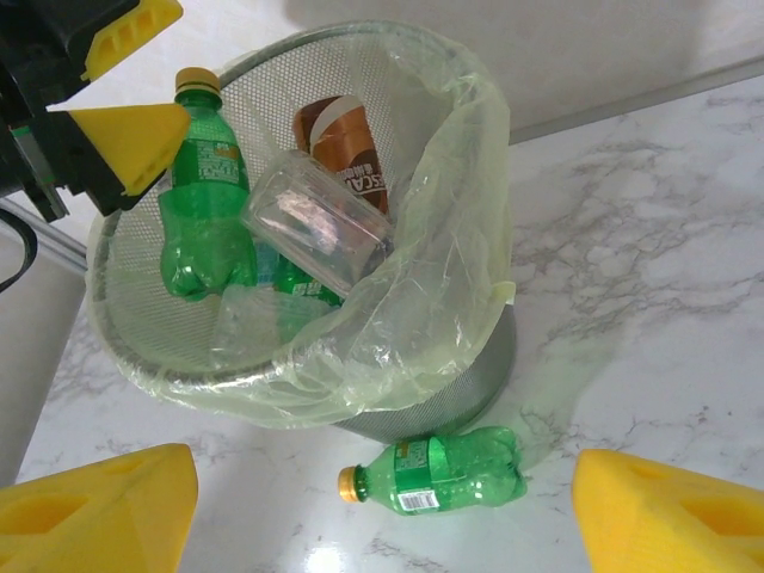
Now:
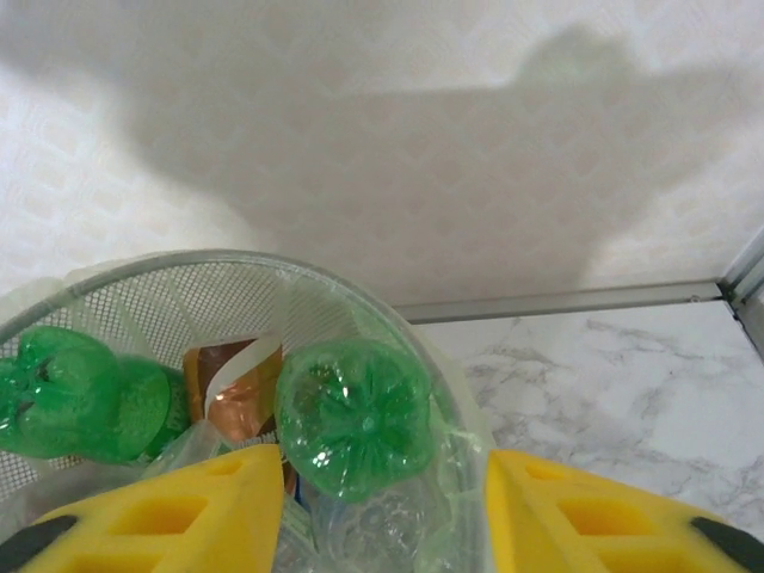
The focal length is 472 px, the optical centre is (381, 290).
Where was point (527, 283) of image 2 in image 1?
[633, 78]
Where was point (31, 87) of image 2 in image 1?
out of view
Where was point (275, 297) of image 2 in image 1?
[348, 64]
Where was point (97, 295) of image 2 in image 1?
[228, 89]
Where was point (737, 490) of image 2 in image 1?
out of view
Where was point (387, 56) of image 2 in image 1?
out of view
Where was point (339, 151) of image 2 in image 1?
out of view
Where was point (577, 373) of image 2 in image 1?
[692, 151]
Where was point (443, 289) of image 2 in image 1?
[542, 104]
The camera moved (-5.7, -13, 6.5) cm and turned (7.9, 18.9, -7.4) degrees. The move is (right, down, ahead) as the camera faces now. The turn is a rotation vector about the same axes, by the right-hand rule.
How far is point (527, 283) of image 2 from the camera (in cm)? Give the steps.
Same point in image 1: (633, 78)
Lens distortion: small
Corrected for the turn = (633, 78) rotated by (-7.9, -18.9, 7.4) degrees = (468, 190)
Shift in y = 190 - 283 = -93 px
Pixels from centre = 190 - 290 = -100 px
Depth = (focal length · move down - pixels from centre · move ahead) / shift = (472 · (-13) - (-100) · 6.5) / (-93) = (-6136 - (-650)) / (-93) = -5486 / (-93) = 59.0 cm
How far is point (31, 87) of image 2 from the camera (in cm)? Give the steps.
Same point in image 1: out of view, so can't triangulate
Estimated depth ≈ 34.0 cm
